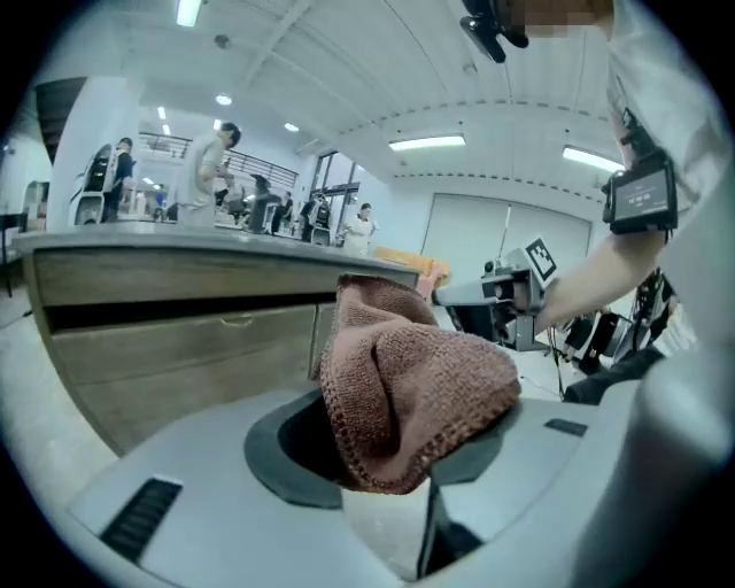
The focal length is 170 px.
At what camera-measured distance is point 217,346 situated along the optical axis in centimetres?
17.8

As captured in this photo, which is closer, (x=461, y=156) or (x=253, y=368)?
(x=253, y=368)

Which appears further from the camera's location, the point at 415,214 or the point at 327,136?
the point at 415,214

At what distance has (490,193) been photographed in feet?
9.525

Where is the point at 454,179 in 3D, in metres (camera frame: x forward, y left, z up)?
(3.318, -1.883, 2.522)

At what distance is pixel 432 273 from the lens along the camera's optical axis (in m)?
2.888

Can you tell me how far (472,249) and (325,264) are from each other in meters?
3.924

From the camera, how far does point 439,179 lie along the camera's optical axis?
11.570ft

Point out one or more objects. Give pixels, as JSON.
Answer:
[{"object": "brown cloth", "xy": [415, 379]}]

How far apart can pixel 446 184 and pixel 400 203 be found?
4.124 feet

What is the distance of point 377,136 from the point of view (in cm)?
248.2

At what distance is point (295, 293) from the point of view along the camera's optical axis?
24.9 cm

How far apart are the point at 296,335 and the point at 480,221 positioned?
4.146m

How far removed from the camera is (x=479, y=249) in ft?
10.781

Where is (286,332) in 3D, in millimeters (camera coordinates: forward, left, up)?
(262, 137, -68)

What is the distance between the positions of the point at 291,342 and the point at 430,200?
4.429 meters

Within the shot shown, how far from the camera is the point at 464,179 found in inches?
125.10
